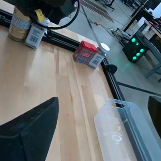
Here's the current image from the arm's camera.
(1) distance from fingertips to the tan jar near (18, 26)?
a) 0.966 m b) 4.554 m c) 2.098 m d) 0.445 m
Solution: d
